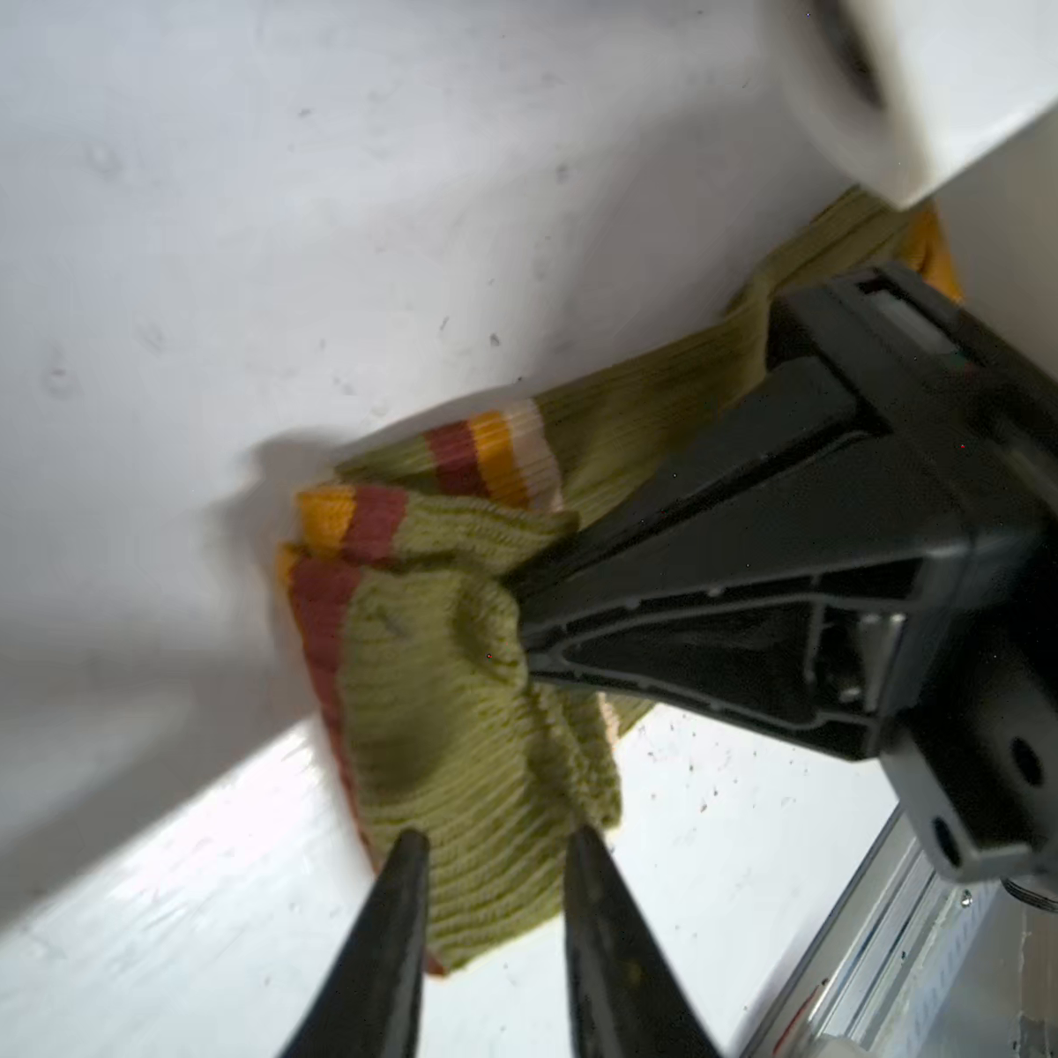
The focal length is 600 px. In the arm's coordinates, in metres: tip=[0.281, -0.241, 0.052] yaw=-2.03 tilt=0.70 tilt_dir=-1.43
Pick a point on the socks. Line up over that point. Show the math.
Socks: pixel (440, 715)
Spot straight below the gripper: (431, 802)
Error right in the picture: about 0.003 m
Error up in the picture: about 0.014 m
Picture right, in the arm's axes = (cos(yaw), sin(yaw)) = (cos(-2.03), sin(-2.03)) = (-0.443, -0.896)
Picture up, in the arm's axes = (-sin(yaw), cos(yaw)) = (0.896, -0.443)
Move = error right * picture right + error up * picture up = 0.003 * (-0.443, -0.896) + 0.014 * (0.896, -0.443) = (0.011, -0.009) m
Goal = tip + move = (0.281, -0.241) + (0.011, -0.009) = (0.292, -0.250) m
Length of the move = sqrt(0.011^2 + (-0.009)^2) = 0.014 m
Lined up before the move (within 0.02 m)? 0.014 < 0.02, so yes
